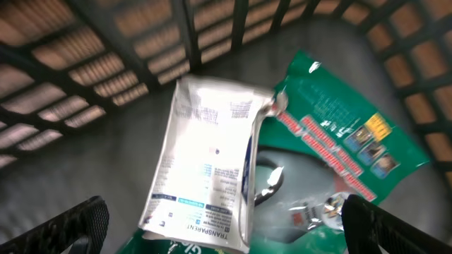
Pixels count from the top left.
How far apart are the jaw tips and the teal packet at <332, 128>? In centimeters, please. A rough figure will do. That's about 13 cm.
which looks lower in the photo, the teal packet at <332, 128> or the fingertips In the photo, the fingertips appear lower than the teal packet at <332, 128>.
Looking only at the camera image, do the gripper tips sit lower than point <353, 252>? No.
